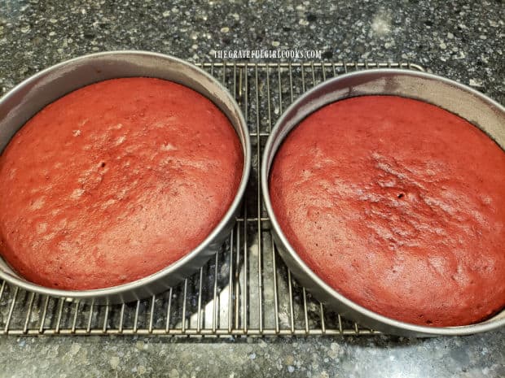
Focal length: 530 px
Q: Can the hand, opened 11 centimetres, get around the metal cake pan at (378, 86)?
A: No.
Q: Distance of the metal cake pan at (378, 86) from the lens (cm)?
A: About 44 centimetres.
